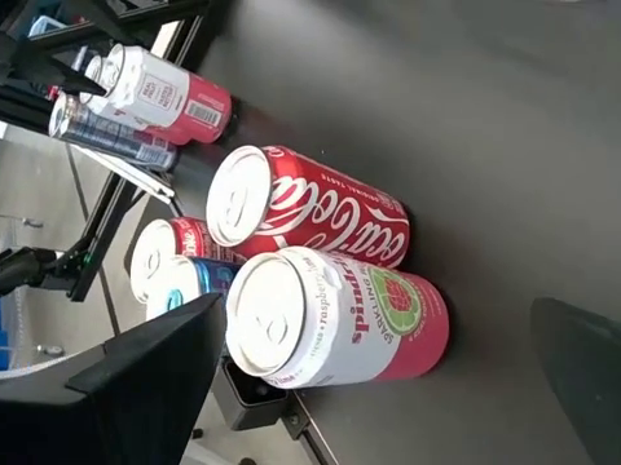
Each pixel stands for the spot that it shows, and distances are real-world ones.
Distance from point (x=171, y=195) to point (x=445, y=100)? 39.0 cm
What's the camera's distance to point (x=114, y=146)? 52.1 cm
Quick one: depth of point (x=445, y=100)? 28.6 cm
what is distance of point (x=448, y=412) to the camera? 24.1 cm
